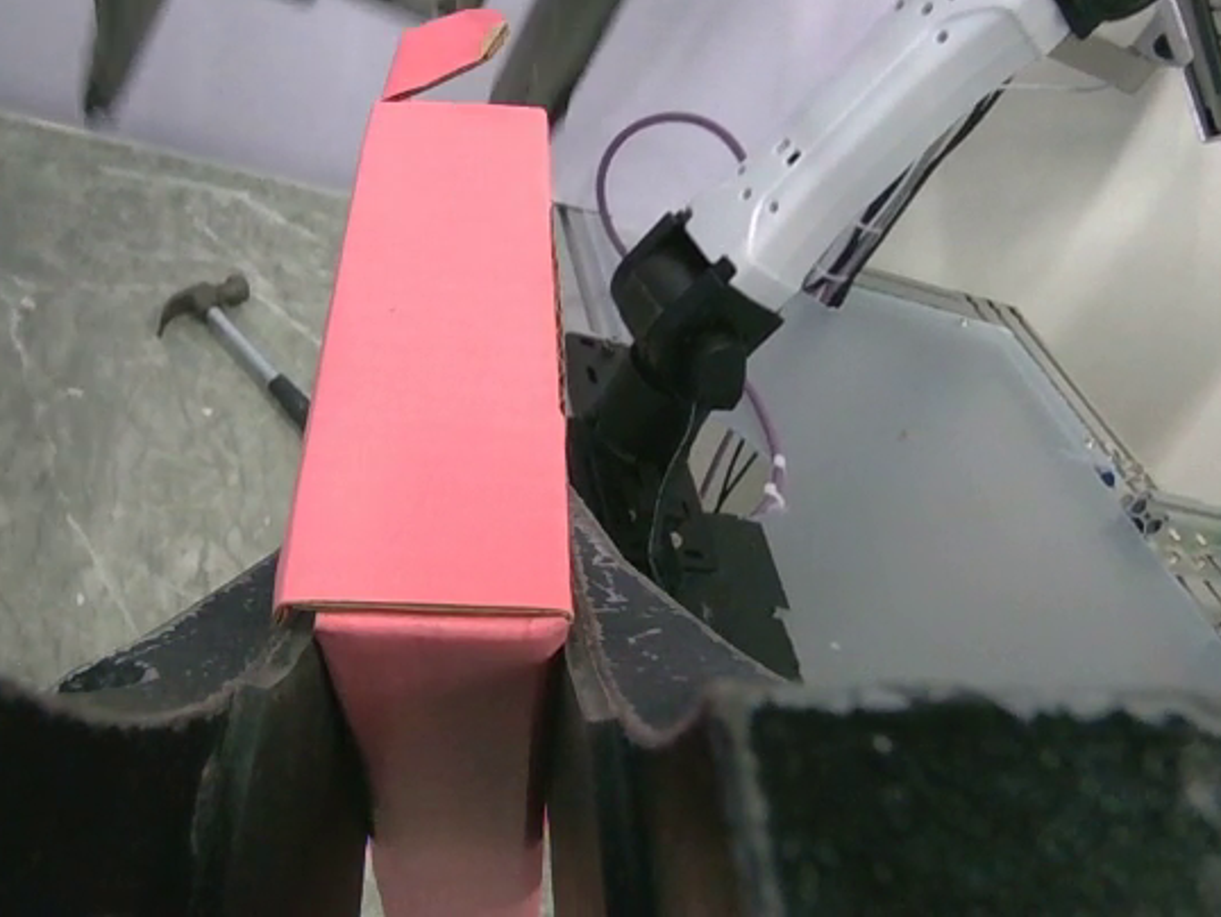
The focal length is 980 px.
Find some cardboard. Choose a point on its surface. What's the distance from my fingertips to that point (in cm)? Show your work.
Where the fingertips would meet: pixel (468, 493), depth ≈ 14.9 cm
Cardboard: pixel (427, 543), depth ≈ 8.5 cm
Forward = object depth - fingertip depth = 8.5 - 14.9 = -6.4 cm
Right of the fingertips ≈ -0.1 cm
Down from the fingertips ≈ -0.3 cm
Straight-line distance = √(forward² + right² + down²) = √((-6.4)² + (-0.1)² + (-0.3)²) = 6.4 cm
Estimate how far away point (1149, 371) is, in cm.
140.6
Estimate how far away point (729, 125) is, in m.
0.82
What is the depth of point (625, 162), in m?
0.83
